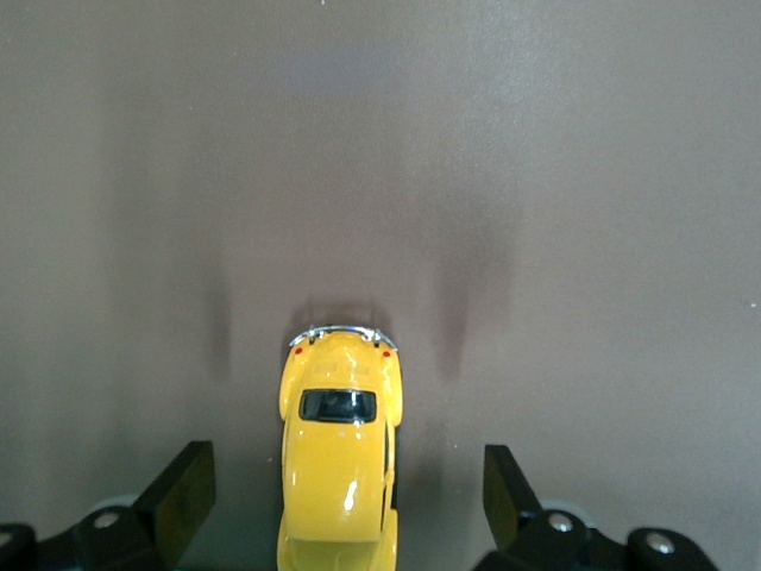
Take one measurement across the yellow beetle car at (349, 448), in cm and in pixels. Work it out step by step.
Physical size ≈ 4.0 cm
Endpoints: (282, 447), (395, 449)
Size in the image = sqrt((395 - 282)^2 + (449 - 447)^2) = 113 px
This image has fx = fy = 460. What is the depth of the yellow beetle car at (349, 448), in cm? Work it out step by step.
Depth = focal length * physical size / size in the image = 460 * 4.0 / 113 = 16.3 cm
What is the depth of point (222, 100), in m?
0.172
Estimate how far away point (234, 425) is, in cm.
19.0
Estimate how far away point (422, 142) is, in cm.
17.5
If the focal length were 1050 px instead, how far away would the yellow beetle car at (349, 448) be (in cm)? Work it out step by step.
Depth = focal length * physical size / size in the image = 1050 * 4.0 / 113 = 37.2 cm
